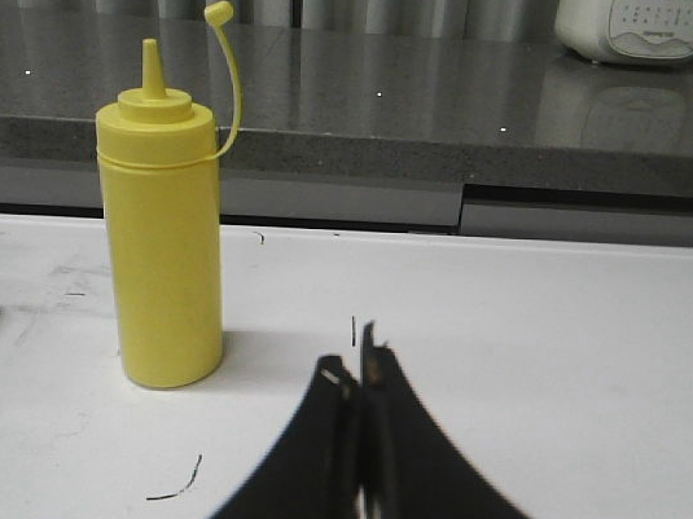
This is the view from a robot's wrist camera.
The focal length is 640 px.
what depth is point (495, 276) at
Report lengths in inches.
21.3
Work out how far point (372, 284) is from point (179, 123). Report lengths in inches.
9.4
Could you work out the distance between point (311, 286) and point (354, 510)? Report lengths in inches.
16.9
